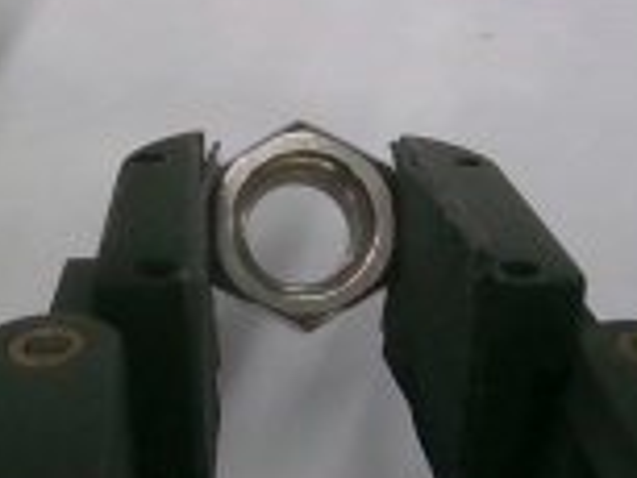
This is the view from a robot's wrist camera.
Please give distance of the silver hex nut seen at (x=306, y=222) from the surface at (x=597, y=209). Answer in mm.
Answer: 46 mm.
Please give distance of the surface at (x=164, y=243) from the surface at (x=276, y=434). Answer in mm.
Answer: 54 mm.
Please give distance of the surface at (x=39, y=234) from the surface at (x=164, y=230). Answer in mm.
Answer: 47 mm.
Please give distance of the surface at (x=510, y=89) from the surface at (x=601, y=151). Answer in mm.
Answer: 17 mm.
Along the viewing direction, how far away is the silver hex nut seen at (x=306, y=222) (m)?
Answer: 0.133 m.
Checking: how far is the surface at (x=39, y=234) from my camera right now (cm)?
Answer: 12.8 cm.
